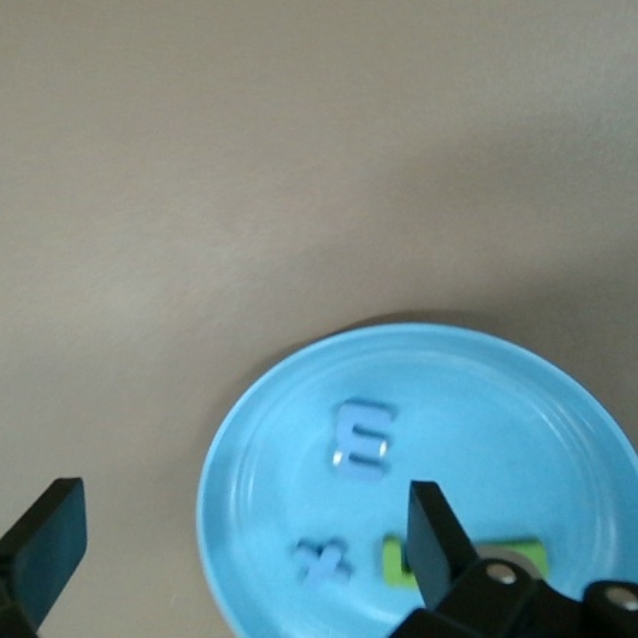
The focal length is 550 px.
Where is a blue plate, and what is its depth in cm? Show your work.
Location: (529, 460)
Edge pixels: (197, 514), (624, 436)
Span in pixels = √((624 - 197)² + (514 - 436)²) = 434 px
True span ≈ 18.9 cm
Depth = focal length × true span / span in pixels = 550 × 18.9 / 434 = 24.0 cm
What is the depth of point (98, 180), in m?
0.274
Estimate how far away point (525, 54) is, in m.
0.230
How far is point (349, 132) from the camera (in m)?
0.248
